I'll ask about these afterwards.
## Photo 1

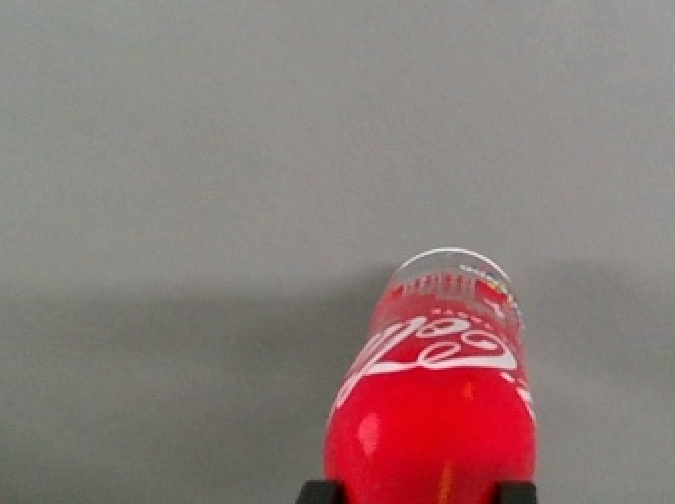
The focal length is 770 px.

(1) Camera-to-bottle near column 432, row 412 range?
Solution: around 14.6 cm
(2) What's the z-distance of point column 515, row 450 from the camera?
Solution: around 14.7 cm
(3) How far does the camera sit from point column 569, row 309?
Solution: around 35.3 cm
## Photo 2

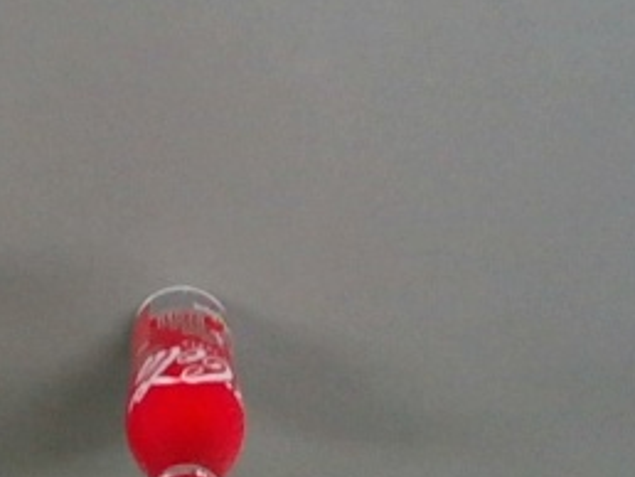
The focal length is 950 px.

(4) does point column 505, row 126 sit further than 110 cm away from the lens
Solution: no
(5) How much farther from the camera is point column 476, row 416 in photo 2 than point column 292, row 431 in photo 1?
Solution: 14.8 cm
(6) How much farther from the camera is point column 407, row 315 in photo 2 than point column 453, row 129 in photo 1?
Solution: 17.4 cm
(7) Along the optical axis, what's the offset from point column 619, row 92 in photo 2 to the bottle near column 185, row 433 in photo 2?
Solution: around -14.7 cm
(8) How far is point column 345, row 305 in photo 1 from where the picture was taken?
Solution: around 37.1 cm
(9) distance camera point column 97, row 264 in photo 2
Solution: around 47.9 cm
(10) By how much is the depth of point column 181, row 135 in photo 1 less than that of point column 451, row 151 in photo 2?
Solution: 13.1 cm
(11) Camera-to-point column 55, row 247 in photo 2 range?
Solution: around 47.2 cm
